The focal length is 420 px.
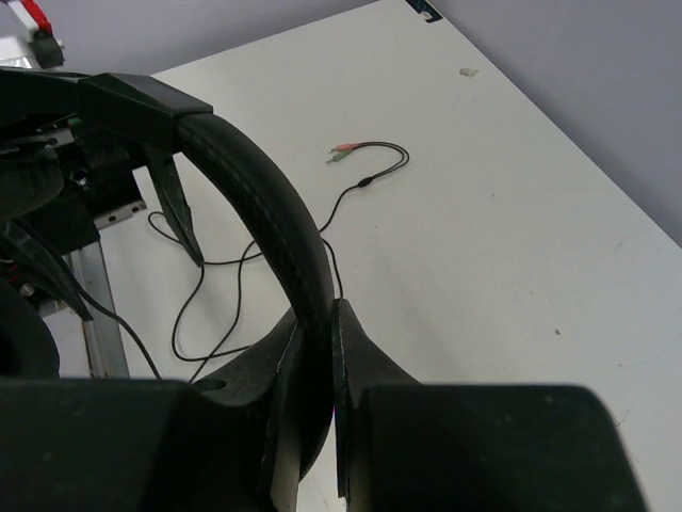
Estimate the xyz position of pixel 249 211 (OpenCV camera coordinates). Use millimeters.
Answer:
(-22, -12, 102)

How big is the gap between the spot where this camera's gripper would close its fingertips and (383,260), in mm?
406

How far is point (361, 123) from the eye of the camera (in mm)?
671

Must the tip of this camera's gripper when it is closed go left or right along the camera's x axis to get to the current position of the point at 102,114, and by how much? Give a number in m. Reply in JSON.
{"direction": "left", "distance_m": 0.053}

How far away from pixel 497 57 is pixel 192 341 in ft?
2.239

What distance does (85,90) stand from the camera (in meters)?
0.099

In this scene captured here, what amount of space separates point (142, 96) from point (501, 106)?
693 millimetres

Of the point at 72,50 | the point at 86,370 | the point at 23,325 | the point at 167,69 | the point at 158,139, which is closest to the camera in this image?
the point at 158,139

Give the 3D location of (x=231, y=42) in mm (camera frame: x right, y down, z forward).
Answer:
(-213, -427, 804)

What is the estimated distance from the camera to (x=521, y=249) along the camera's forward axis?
550mm

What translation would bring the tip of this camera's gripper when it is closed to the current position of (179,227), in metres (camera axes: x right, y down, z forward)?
(-0.122, -0.044, 0.181)

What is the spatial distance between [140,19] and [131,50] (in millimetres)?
58

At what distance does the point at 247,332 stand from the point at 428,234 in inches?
10.63

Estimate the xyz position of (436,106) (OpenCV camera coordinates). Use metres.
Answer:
(0.156, -0.257, 0.685)

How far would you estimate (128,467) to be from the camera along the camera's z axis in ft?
0.096

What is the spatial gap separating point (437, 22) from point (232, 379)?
2.890 feet

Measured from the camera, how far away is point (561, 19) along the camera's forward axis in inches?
23.05

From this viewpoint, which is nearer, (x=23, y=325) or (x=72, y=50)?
(x=23, y=325)

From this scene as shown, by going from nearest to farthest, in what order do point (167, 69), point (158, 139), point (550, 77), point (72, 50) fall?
point (158, 139)
point (550, 77)
point (72, 50)
point (167, 69)

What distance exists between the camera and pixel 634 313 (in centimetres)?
50.2

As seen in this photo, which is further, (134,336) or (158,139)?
(134,336)

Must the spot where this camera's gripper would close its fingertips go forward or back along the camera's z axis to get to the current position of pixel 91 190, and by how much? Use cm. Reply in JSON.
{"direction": "forward", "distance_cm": 17.8}

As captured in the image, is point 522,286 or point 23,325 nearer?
point 23,325

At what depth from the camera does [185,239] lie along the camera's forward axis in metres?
0.335

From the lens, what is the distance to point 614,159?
0.597 metres

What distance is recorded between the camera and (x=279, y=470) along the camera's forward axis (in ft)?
0.248

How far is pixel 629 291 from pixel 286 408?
1.861 feet
